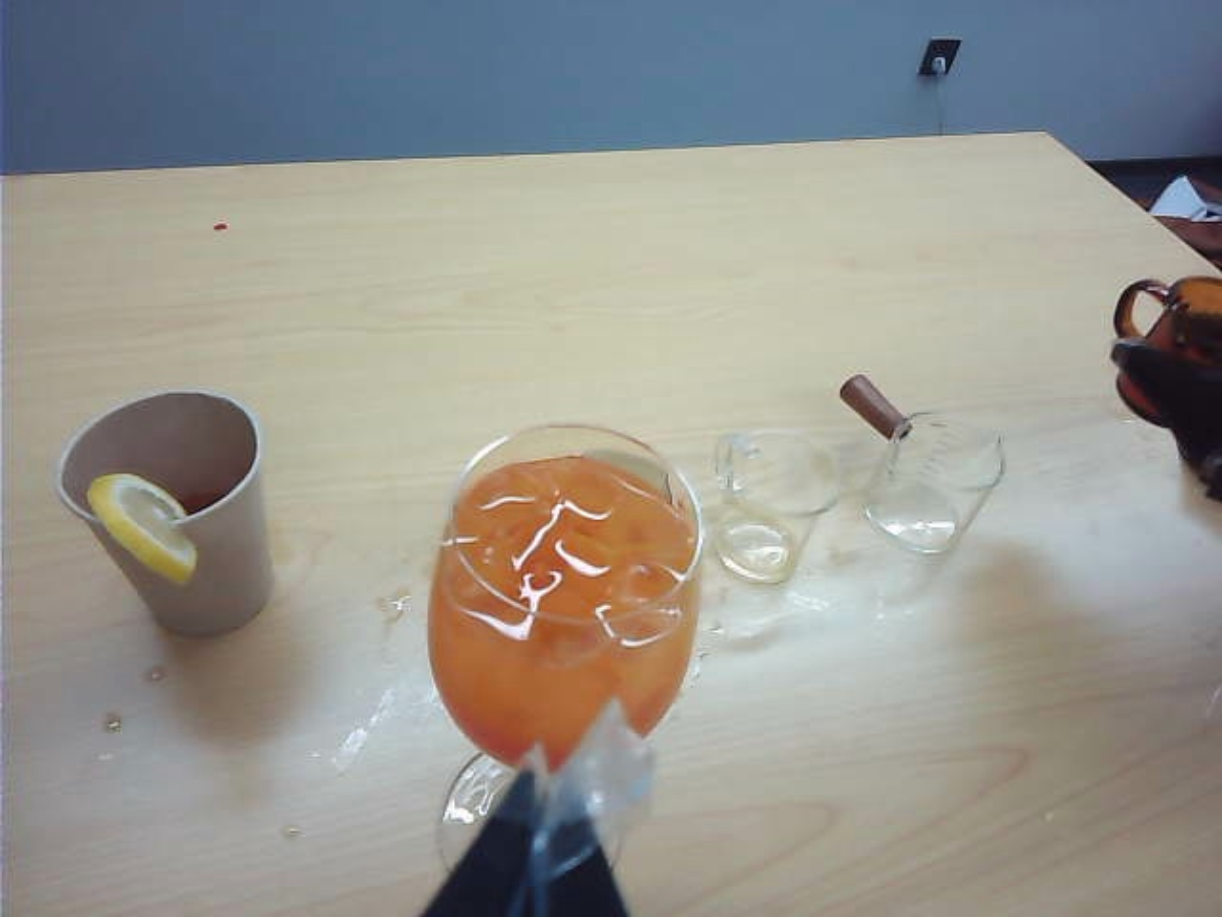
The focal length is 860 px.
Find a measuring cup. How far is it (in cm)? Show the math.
Position in the image: (778, 476)
Endpoints: (723, 503), (828, 508)
Apparent span = √((828 − 723)² + (508 − 503)²) = 105 px
Real span ≈ 6.3 cm
Distance from the camera = focal length × real span / apparent span = 860 × 6.3 / 105 = 51.6 cm
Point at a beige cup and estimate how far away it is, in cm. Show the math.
Position in the image: (188, 440)
Endpoints: (153, 395), (173, 631)
Apparent span = √((173 − 153)² + (631 − 395)²) = 237 px
Real span ≈ 10.5 cm
Distance from the camera = focal length × real span / apparent span = 860 × 10.5 / 237 = 38.1 cm
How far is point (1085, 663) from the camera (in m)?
0.453
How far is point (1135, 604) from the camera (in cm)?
48.5
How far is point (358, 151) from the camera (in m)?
1.785
